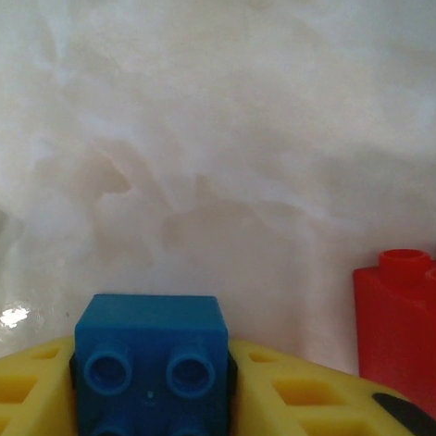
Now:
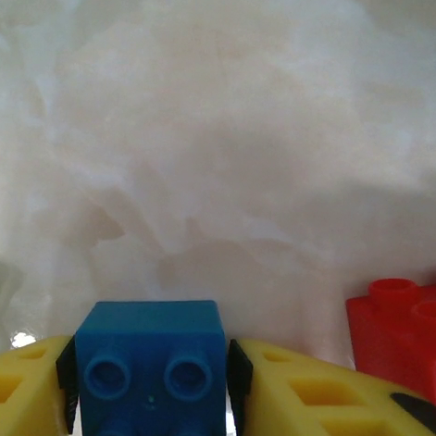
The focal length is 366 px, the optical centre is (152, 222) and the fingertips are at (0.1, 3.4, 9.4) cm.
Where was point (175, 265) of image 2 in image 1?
[181, 224]
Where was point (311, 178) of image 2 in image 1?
[328, 141]
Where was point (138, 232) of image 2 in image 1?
[145, 188]
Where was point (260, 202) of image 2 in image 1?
[273, 163]
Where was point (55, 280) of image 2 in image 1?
[56, 232]
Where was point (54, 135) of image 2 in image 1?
[64, 81]
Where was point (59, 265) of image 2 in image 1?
[61, 216]
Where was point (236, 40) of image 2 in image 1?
out of view
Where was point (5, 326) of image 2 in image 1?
[1, 277]
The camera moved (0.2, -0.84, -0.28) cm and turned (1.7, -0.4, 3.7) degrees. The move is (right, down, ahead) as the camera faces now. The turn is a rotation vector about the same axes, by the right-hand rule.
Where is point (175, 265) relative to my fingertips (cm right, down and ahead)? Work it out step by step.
Match in image 1: (181, 224)
Lens distortion: small
Corrected for the turn = (181, 224) rotated by (-1.7, 0.4, -3.7) degrees = (184, 233)
Disparity in y = 233 - 265 = -32 px
Pixels from centre = 233 - 222 = 11 px
Depth = (focal length × move down - pixels from centre × move ahead) / disparity = (366 × (-0.84) - 11 × (-0.28)) / (-32) = (-307.44 - (-3.08)) / (-32) = -304.36 / (-32) = 9.5 cm
Right of the camera = (x - centre x) × depth / focal length = (175 - 152) × 9.5 / 366 = 0.6 cm
Down from the camera = (y - centre y) × depth / focal length = (265 - 222) × 9.5 / 366 = 1.1 cm
Offset = (right, down, depth) - fingertips = (0.6, 1.1, 9.5) - (0.1, 3.4, 9.4) = (0.5, -2.3, 0.1) cm
Is that point where the fingertips would close? no
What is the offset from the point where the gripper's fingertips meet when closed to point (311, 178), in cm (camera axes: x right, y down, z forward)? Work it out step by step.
Match in image 1: (328, 141)
Lens distortion: small
Corrected for the turn = (328, 141) rotated by (-1.7, 0.4, -3.7) degrees = (325, 141)
Disparity in y = 141 - 178 = -37 px
Pixels from centre = 141 - 222 = -81 px
Depth = (focal length × move down - pixels from centre × move ahead) / disparity = (366 × (-0.84) - (-81) × (-0.28)) / (-37) = (-307.44 - 22.68) / (-37) = -330.12 / (-37) = 8.9 cm
Right of the camera = (x - centre x) × depth / focal length = (311 - 152) × 8.9 / 366 = 3.9 cm
Down from the camera = (y - centre y) × depth / focal length = (178 - 222) × 8.9 / 366 = -1.1 cm
Offset = (right, down, depth) - fingertips = (3.9, -1.1, 8.9) - (0.1, 3.4, 9.4) = (3.8, -4.5, -0.5) cm
Is that point where the fingertips would close? no
